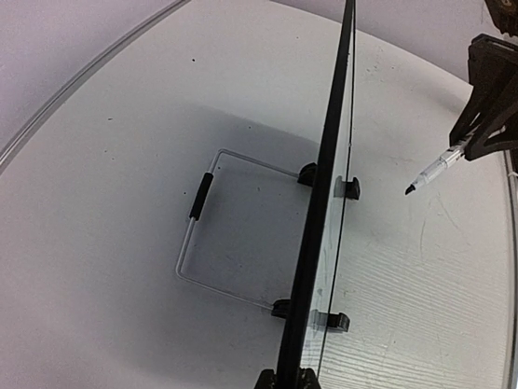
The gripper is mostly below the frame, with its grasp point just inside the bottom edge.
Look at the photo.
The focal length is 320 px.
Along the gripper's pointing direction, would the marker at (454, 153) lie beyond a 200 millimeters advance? Nope
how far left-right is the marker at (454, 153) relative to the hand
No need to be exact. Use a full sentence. The side offset from the fingertips to the marker at (454, 153) works out to 4 inches right.
